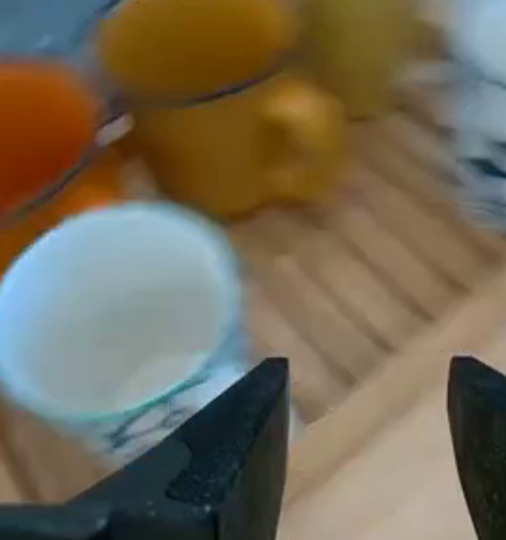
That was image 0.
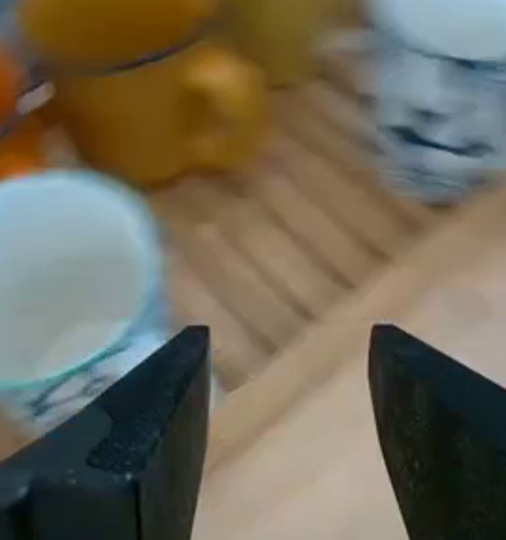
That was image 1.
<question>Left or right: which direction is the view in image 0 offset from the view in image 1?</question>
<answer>left</answer>
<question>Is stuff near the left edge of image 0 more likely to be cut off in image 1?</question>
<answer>yes</answer>
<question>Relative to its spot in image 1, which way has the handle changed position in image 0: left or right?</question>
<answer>right</answer>
